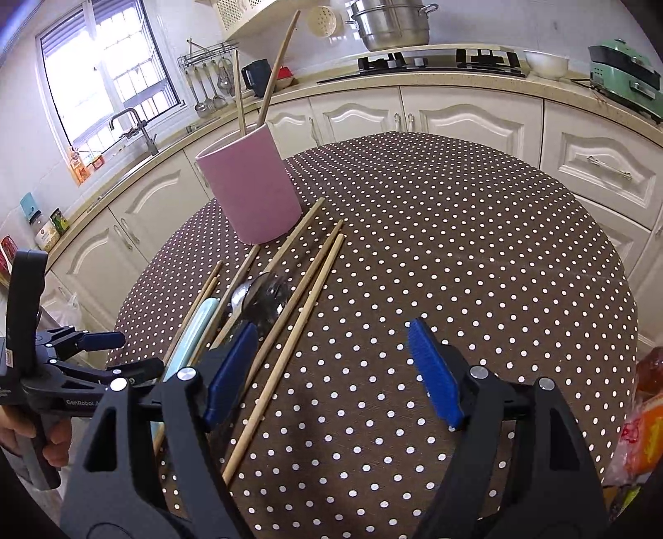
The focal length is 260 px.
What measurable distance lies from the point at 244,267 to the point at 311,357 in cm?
11.6

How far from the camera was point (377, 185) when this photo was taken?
28.2 centimetres

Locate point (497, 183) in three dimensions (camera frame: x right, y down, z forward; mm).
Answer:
(178, -79, 228)

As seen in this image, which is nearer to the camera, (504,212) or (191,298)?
(504,212)

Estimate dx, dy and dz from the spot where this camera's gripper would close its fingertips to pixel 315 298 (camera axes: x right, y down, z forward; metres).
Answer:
(-0.014, -0.006, 0.054)

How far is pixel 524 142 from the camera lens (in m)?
0.445

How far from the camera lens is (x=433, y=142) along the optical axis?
33.9cm

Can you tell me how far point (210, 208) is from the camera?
37.7 centimetres

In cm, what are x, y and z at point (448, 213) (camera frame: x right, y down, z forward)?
(10.6, -3.9, 21.6)

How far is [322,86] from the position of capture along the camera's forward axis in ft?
2.494

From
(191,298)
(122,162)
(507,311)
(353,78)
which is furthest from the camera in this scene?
(122,162)

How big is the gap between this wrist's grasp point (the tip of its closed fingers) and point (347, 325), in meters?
0.035

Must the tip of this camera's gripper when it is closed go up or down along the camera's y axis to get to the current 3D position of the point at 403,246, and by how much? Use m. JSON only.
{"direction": "up", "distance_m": 0.044}

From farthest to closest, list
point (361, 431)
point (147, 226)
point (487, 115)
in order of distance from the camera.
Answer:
1. point (147, 226)
2. point (487, 115)
3. point (361, 431)

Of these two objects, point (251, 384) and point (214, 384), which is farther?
point (251, 384)

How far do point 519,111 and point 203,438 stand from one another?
2.298 feet

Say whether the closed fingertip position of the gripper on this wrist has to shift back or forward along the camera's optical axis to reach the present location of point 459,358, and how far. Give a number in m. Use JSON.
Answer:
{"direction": "back", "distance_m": 0.048}

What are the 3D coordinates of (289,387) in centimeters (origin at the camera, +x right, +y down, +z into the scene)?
(-2.6, 8.0, 14.0)

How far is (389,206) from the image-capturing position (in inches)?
9.69

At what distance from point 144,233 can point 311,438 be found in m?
1.150

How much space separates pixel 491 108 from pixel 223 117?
1083 millimetres

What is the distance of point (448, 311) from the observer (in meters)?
0.149

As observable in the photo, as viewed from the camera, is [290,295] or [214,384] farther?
[290,295]

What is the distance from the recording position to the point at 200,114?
1.316 m

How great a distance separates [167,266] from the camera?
11.28 inches

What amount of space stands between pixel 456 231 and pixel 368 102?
680 mm

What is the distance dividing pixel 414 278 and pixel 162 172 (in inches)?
44.28
